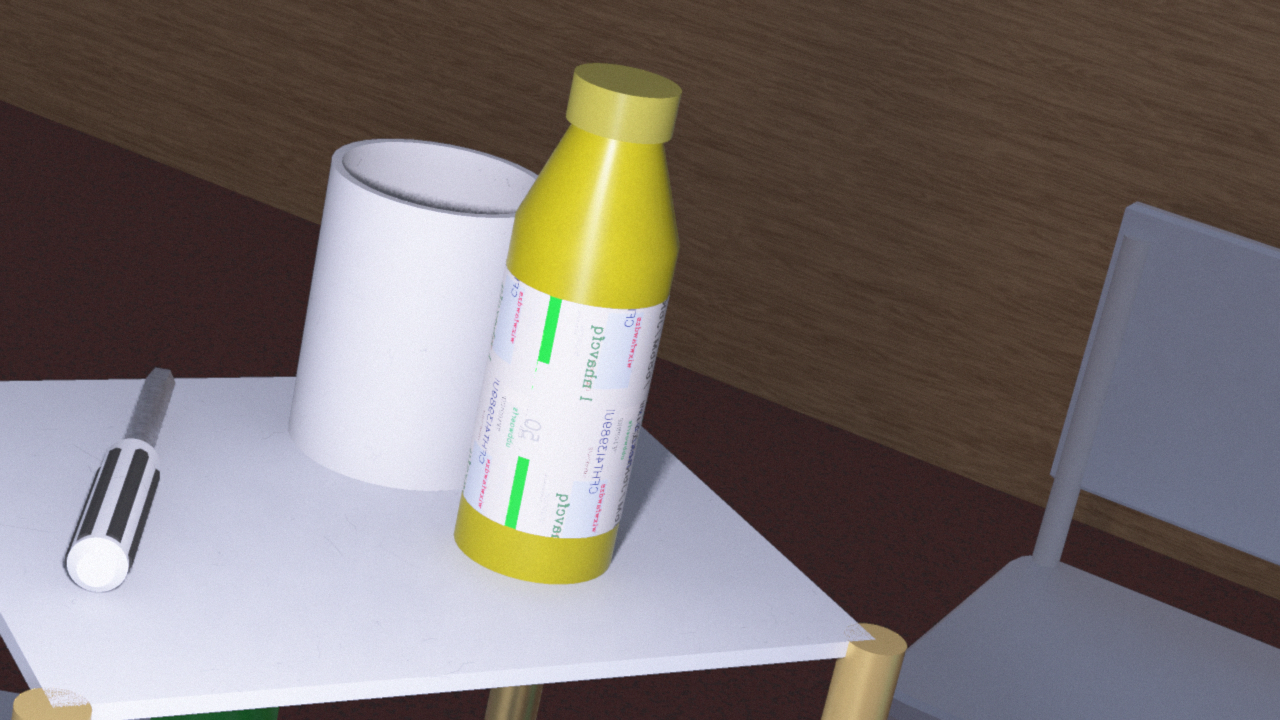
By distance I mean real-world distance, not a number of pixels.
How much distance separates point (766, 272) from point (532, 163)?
0.464 m

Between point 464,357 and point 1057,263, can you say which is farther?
point 1057,263

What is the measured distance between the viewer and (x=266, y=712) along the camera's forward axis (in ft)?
3.855

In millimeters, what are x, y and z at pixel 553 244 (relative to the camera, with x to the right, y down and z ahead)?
(-24, -31, 681)

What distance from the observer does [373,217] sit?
72.8 centimetres

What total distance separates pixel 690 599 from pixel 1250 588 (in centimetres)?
323.3

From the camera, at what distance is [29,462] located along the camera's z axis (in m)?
0.721

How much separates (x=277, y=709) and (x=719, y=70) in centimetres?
294.0

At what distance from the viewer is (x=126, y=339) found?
3832mm

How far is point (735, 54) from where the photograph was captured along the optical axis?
13.195 ft

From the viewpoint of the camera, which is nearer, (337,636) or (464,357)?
(337,636)

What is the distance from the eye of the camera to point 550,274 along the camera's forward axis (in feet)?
2.242

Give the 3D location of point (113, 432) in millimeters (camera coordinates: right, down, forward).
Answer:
(-158, 22, 751)

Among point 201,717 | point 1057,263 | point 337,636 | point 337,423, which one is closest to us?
point 337,636

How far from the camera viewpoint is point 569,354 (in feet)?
2.260

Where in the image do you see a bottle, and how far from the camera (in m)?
(575, 337), 0.687 m

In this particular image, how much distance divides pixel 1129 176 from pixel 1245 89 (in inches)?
8.66

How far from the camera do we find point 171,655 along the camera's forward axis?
0.635 metres
